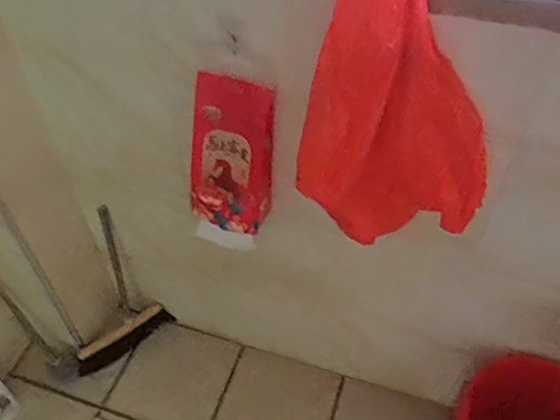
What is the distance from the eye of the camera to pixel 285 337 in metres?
1.481

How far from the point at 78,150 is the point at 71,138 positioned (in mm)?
32

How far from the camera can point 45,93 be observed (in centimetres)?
112.1

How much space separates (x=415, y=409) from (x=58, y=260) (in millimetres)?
1066

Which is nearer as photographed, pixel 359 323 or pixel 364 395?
pixel 359 323

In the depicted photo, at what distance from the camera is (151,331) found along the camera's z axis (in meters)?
1.566

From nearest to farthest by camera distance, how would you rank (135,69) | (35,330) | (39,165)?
(135,69), (39,165), (35,330)

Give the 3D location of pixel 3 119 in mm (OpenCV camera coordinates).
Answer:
(-625, -206, 1189)

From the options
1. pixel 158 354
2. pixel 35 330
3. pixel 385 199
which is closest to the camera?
pixel 385 199

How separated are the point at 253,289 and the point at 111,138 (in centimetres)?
52.3

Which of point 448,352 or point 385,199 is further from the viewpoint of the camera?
point 448,352

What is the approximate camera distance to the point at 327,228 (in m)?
1.100

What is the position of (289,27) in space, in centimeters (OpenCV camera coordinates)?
(1.4, -27.9, 80.5)

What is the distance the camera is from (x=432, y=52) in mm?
665

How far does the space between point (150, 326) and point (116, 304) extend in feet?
0.407

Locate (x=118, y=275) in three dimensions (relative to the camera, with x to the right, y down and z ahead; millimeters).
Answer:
(-453, 185, 1475)

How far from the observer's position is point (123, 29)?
93.5cm

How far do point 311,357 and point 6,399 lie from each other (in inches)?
32.03

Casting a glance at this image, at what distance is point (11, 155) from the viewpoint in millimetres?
1260

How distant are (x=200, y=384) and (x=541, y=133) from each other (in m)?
1.132

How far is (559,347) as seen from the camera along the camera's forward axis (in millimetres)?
1082

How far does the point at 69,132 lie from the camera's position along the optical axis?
1.173 metres

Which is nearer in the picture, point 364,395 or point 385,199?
point 385,199
